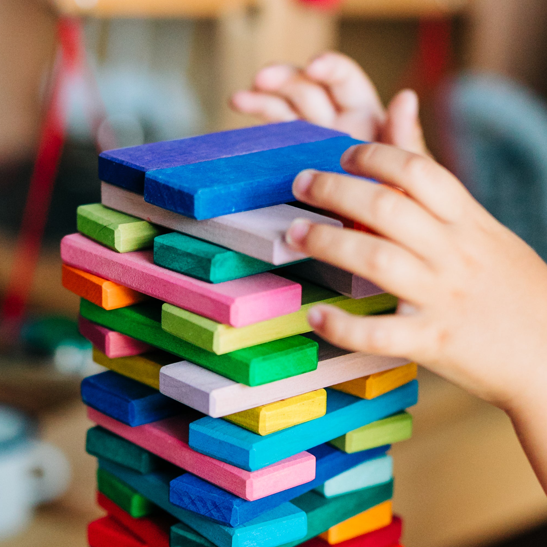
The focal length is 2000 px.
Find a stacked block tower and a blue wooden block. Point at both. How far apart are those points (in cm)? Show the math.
Stacked block tower: at (245, 542), depth ≈ 54.0 cm
Blue wooden block: at (203, 149), depth ≈ 56.2 cm
Gap in the image plane ≈ 10.9 cm
Depth gap = 56.2 − 54.0 = 2.2 cm
Straight-line distance = √(gap in the image plane² + depth gap²) = √(10.9² + 2.2²) = 11.1 cm
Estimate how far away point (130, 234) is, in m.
0.553
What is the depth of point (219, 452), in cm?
53.8
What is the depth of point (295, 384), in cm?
53.8
